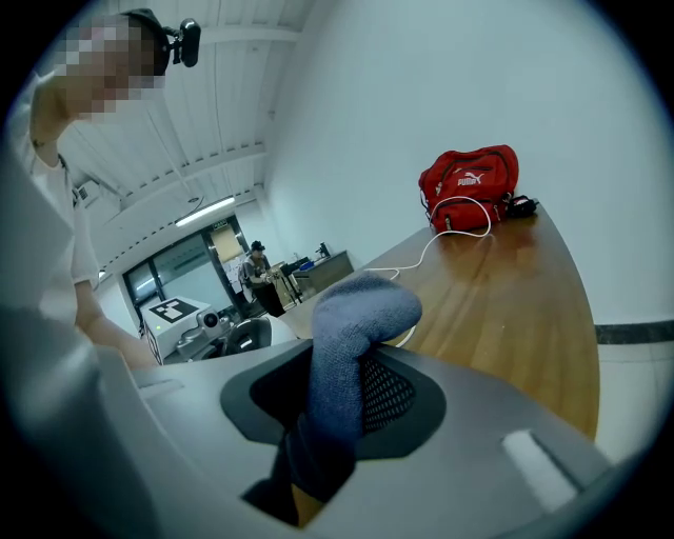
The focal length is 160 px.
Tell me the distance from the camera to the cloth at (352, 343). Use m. It's about 0.077 metres away.
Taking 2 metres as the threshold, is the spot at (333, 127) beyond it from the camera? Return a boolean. False
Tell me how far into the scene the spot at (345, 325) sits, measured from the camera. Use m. That's 0.080 metres.
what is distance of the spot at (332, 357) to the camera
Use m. About 0.076 metres.
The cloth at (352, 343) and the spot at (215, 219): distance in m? It comes to 4.543 metres.
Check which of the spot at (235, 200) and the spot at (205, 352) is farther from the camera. The spot at (235, 200) is further away.
